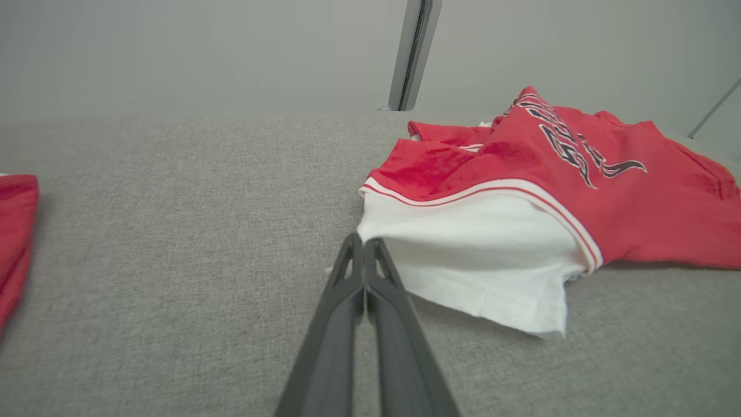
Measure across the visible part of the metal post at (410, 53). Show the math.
Actual span ≈ 6.4 cm
Edges: (398, 51), (427, 57)
Apparent span = √((427 − 398)² + (57 − 51)²) = 30 px
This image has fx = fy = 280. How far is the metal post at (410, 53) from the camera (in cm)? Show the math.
Distance from the camera = focal length × actual span / apparent span = 280 × 6.4 / 30 = 59.7 cm
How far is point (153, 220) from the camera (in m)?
0.165
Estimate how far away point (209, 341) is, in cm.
12.2
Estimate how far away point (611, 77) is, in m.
0.705
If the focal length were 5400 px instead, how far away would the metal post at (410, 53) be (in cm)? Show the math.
Distance from the camera = focal length × actual span / apparent span = 5400 × 6.4 / 30 = 1152.0 cm
